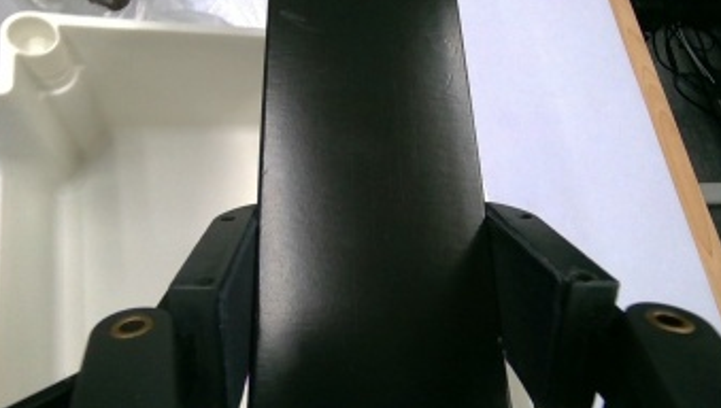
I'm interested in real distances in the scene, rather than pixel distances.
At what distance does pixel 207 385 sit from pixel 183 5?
26.3cm

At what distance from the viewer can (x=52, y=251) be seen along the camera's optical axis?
21.1cm

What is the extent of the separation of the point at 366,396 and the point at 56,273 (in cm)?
19.4

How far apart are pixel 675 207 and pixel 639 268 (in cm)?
7.8

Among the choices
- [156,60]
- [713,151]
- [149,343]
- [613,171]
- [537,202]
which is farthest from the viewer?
[713,151]

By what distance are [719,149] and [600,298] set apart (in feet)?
6.443

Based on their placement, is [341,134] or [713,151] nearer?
[341,134]

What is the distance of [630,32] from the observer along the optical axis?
0.444 m

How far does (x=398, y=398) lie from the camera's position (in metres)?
0.082

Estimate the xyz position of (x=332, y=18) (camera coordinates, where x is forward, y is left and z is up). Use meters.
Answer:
(0.112, 0.007, 0.045)

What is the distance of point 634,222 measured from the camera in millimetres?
374

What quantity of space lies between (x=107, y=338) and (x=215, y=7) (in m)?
0.266

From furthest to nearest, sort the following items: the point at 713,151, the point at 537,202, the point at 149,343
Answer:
the point at 713,151 → the point at 537,202 → the point at 149,343

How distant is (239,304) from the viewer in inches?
3.02

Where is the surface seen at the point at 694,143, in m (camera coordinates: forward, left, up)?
(1.588, -1.101, 0.201)

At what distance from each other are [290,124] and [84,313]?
0.175 m

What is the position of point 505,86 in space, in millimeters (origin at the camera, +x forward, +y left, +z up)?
(360, -110, 90)

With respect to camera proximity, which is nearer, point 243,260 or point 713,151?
point 243,260

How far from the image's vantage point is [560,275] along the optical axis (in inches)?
2.80

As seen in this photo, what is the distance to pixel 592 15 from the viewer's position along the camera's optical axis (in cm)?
42.8

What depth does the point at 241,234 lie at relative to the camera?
0.083 metres

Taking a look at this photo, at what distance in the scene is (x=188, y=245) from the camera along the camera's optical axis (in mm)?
237

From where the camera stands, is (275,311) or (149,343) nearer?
(149,343)
